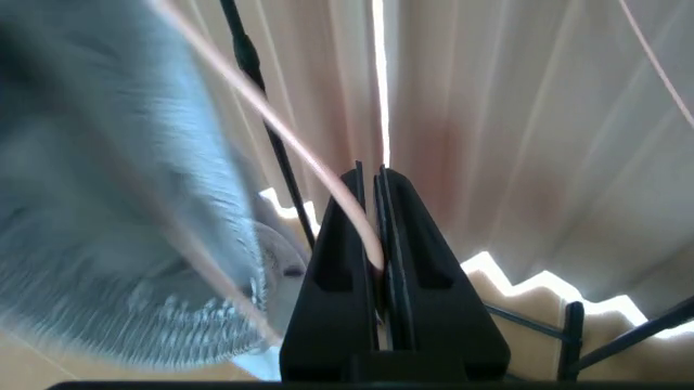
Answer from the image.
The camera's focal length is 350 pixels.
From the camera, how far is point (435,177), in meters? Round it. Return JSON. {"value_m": 0.82}
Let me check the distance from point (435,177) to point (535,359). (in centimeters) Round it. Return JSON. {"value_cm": 60}
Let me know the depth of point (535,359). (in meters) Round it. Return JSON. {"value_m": 0.95}
